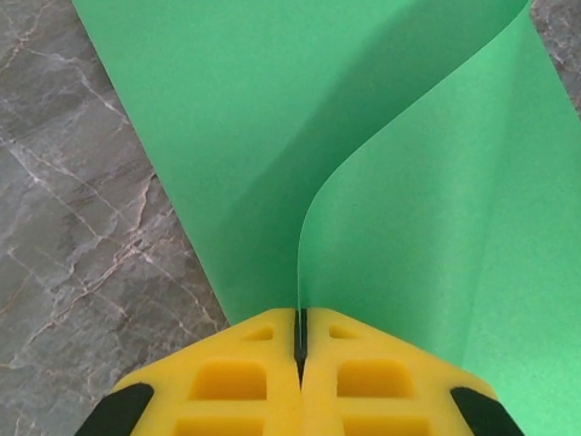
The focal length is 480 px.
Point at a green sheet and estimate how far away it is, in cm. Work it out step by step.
Location: (320, 48)
Edges: (180, 218), (541, 42)
Apparent size = √((541 - 180)² + (218 - 42)²) = 402 px
Actual size ≈ 9.3 cm
Distance from the camera = focal length · actual size / apparent size = 480 · 9.3 / 402 = 11.1 cm
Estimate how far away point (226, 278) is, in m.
0.102
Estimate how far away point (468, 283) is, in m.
0.106
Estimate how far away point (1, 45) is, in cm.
10.0
